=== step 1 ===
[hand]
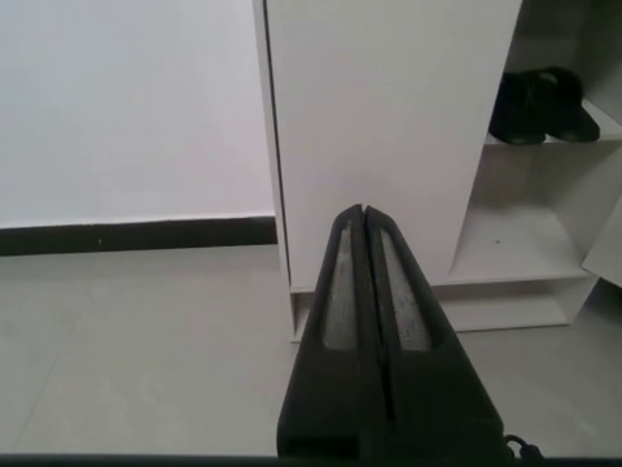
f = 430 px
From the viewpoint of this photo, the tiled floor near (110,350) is 68.6 centimetres away.
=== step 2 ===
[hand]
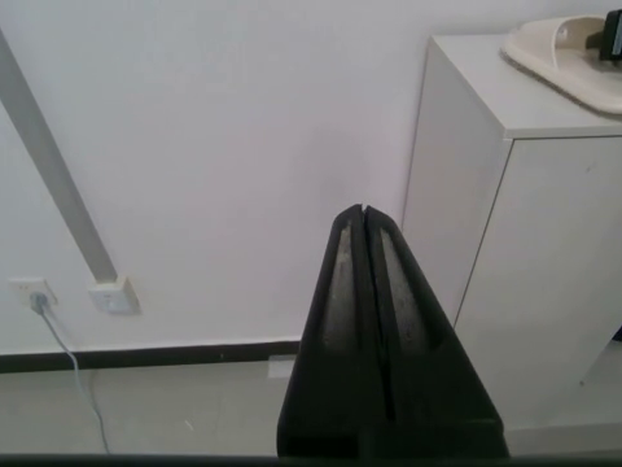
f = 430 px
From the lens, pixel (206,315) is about 85.0 centimetres away.
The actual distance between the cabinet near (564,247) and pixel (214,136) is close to 45.2 centimetres.
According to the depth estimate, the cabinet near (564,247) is 40.5 centimetres from the camera.
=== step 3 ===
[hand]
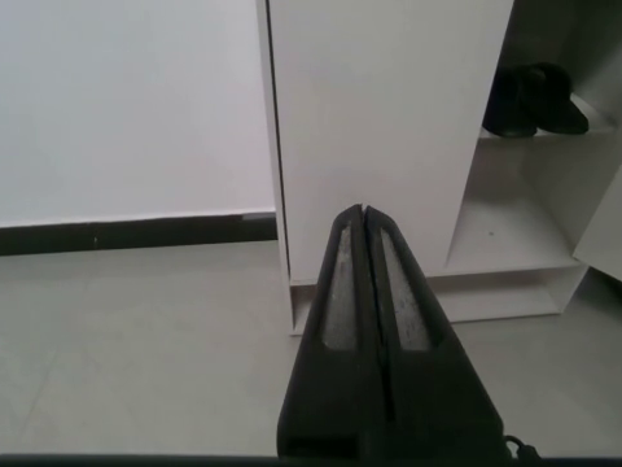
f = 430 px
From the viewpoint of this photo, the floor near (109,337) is 70.1 centimetres away.
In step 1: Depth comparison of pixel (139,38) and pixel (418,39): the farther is pixel (139,38).
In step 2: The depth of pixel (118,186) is 64.2 centimetres.
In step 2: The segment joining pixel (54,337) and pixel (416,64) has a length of 83.8 centimetres.
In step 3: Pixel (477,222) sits 69.1 centimetres from the camera.
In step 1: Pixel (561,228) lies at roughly 66.7 centimetres from the camera.
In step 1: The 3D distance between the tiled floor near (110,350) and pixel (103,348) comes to 1.3 centimetres.
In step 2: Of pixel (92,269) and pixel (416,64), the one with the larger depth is pixel (92,269).
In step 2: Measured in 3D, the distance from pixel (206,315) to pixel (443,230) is 53.4 centimetres.
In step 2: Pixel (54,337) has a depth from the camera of 86.4 centimetres.
